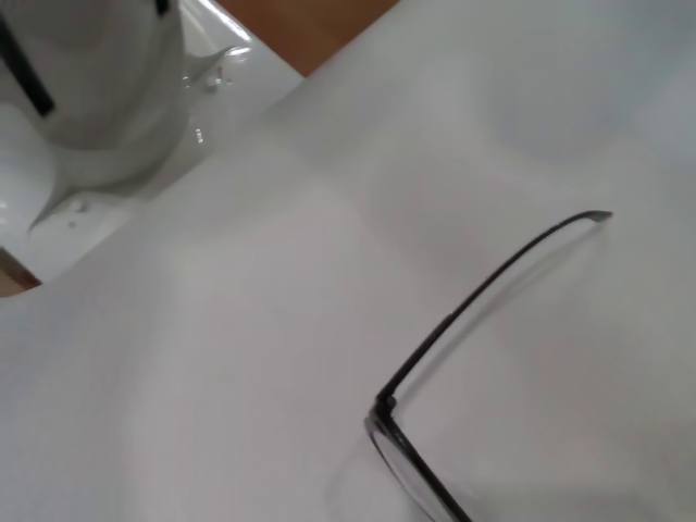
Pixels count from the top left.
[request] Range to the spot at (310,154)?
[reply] Approximately 0.296 m.
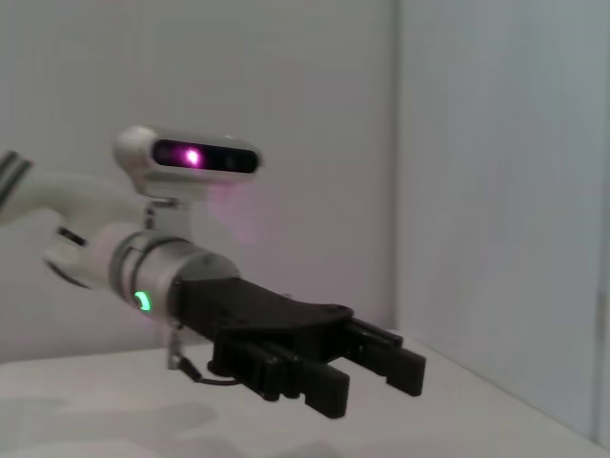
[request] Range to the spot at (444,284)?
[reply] Approximately 0.760 m.
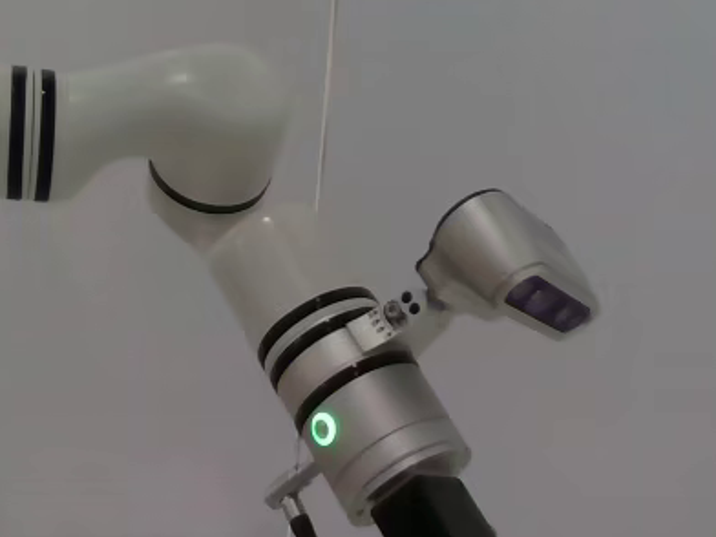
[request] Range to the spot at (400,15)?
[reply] Approximately 0.742 m.
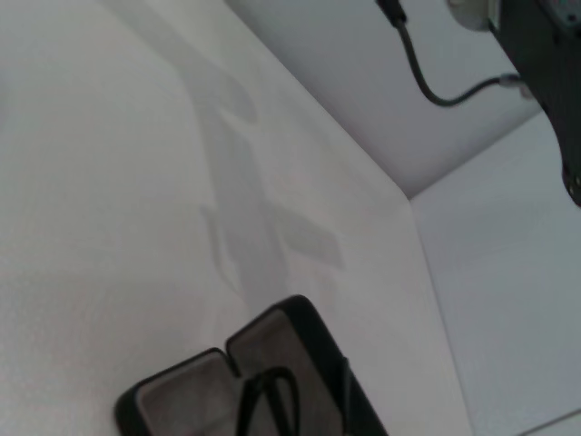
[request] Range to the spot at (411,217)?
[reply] Approximately 0.699 m.
